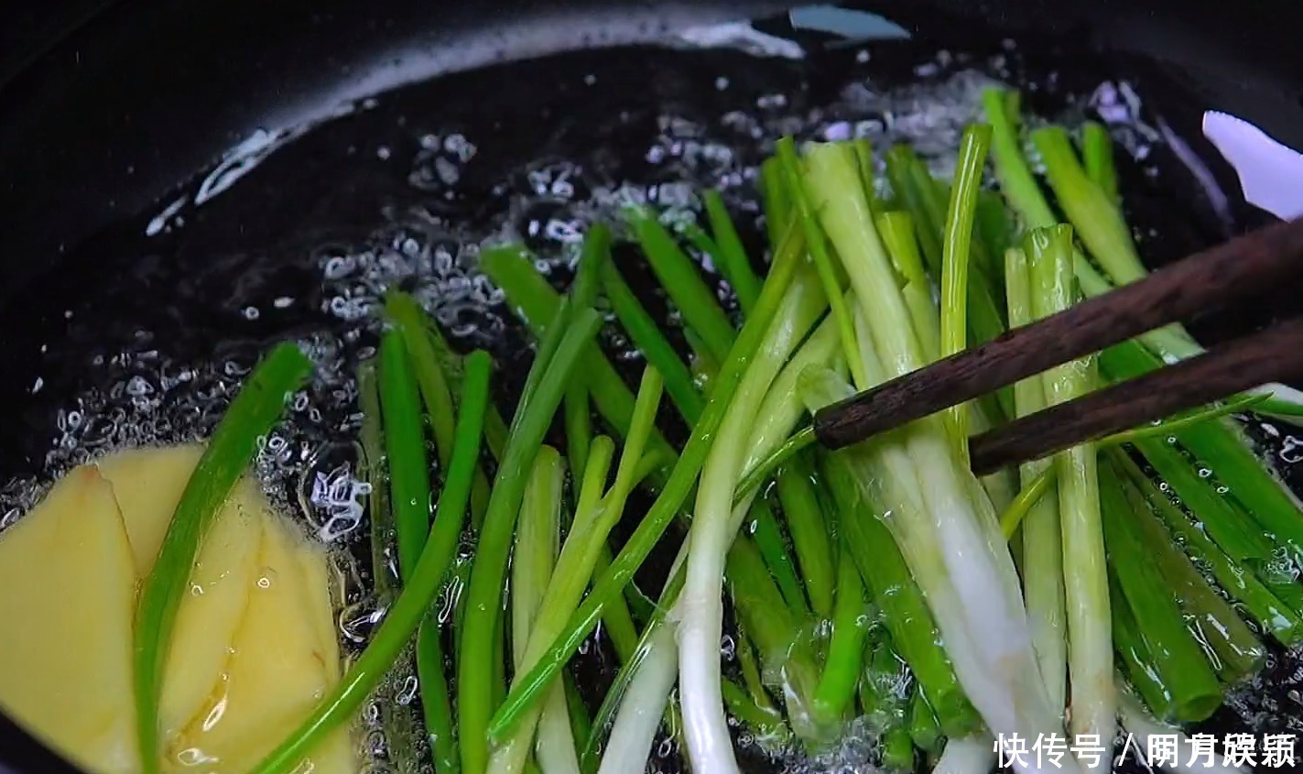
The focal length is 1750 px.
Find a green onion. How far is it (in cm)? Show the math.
Location: (1075, 503)
Edge pixels: (1052, 230), (1102, 737)
Span in the image = sqrt((1102 - 1052)^2 + (737 - 230)^2) = 509 px
Real span: about 8.5 cm
Distance = focal length * real span / span in the image = 1750 * 8.5 / 509 = 29.2 cm
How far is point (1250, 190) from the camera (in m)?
0.37
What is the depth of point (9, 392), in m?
0.34
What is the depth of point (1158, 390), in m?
0.26
